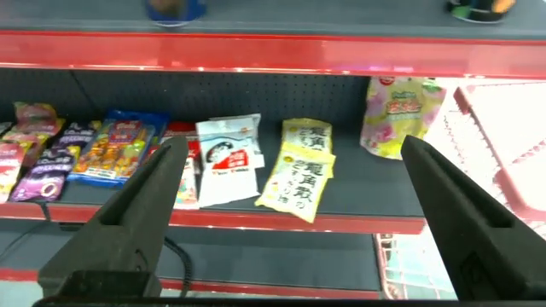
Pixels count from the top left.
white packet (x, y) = <227, 162>
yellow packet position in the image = <298, 170>
